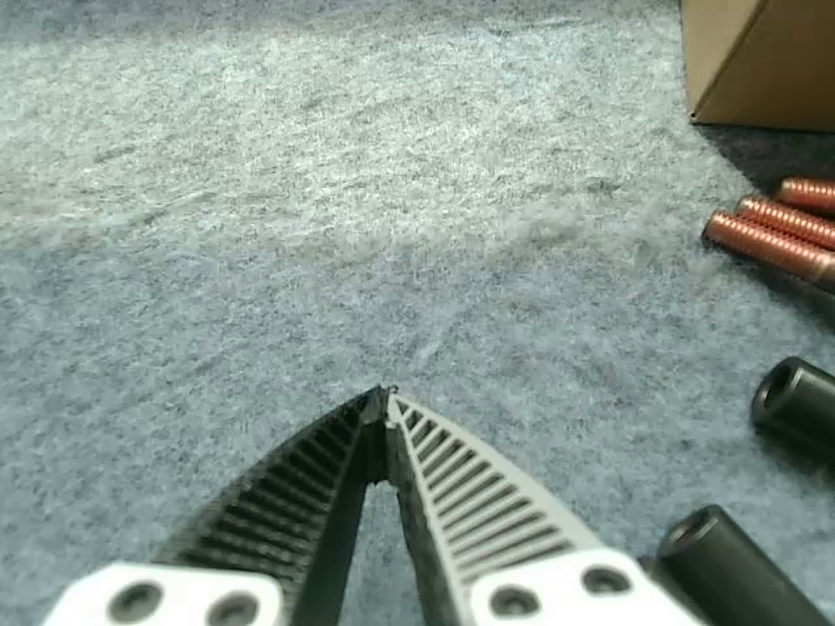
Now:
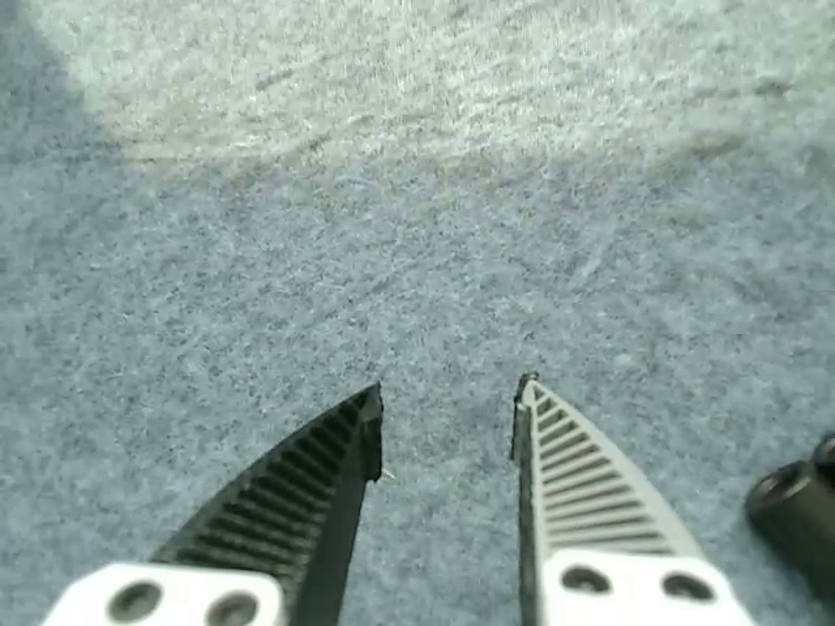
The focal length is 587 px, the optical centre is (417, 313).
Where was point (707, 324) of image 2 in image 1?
[548, 409]
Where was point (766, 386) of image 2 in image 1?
[609, 474]
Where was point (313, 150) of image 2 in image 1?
[148, 224]
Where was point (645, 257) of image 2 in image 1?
[486, 340]
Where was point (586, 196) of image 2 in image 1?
[428, 279]
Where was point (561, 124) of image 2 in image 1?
[406, 210]
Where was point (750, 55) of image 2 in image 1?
[581, 158]
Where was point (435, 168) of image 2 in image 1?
[275, 247]
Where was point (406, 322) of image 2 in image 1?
[230, 407]
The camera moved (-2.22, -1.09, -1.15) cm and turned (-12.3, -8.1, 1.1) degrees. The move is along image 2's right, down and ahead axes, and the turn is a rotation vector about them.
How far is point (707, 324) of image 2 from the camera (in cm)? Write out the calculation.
In image 1: (548, 409)
Lens distortion: small
Without the rotation = (548, 409) rotated by (12.3, 8.1, -1.1) degrees = (637, 280)
Parallax in x = 637 - 707 = -70 px
Pixels from centre = 637 - 417 = 220 px
Depth = (focal length * move right - pixels from centre * move ahead) / parallax = (587 * (-2.22) - 220 * (-1.15)) / (-70) = (-1303.14 - (-253)) / (-70) = -1050.14 / (-70) = 15.0 cm
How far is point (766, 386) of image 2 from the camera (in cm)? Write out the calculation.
In image 1: (609, 474)
Lens distortion: small
Without the rotation = (609, 474) rotated by (12.3, 8.1, -1.1) degrees = (699, 345)
Parallax in x = 699 - 766 = -67 px
Pixels from centre = 699 - 417 = 282 px
Depth = (focal length * move right - pixels from centre * move ahead) / parallax = (587 * (-2.22) - 282 * (-1.15)) / (-67) = (-1303.14 - (-324.3)) / (-67) = -978.84 / (-67) = 14.6 cm
